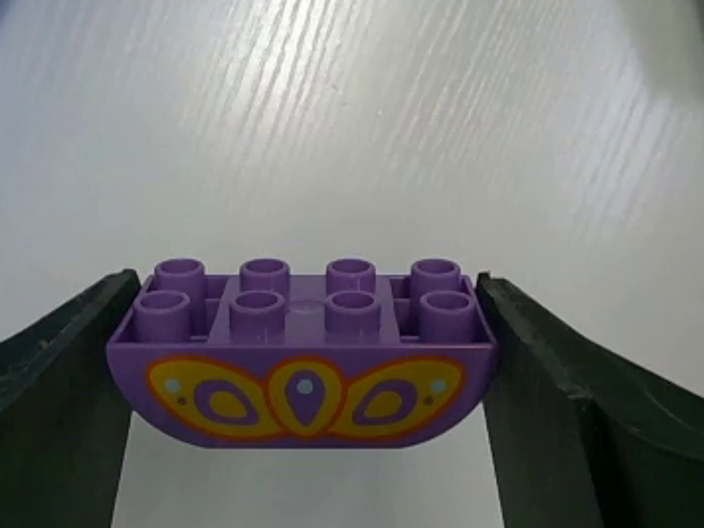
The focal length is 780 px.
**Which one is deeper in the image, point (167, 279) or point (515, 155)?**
point (515, 155)

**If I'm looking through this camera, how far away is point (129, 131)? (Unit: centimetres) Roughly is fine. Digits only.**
24

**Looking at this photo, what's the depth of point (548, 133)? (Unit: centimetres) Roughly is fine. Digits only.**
25

